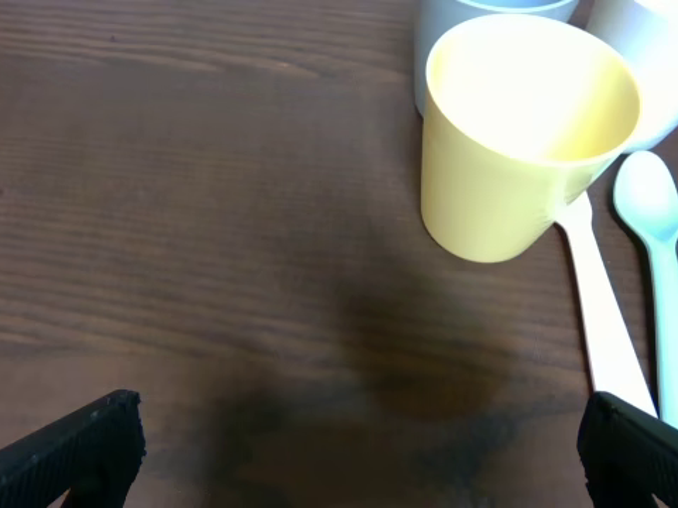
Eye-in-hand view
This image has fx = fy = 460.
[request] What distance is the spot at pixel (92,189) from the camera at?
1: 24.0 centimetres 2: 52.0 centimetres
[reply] 1
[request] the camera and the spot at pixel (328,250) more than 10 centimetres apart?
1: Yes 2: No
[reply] 1
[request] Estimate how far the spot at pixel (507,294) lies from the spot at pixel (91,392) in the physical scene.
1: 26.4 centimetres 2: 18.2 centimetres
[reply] 2
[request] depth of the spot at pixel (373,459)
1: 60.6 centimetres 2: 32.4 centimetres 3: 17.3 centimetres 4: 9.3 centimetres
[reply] 3
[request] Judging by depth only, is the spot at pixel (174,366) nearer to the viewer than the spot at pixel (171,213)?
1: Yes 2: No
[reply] 1
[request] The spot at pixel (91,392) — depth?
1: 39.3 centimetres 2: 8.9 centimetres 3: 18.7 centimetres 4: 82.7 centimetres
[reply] 3
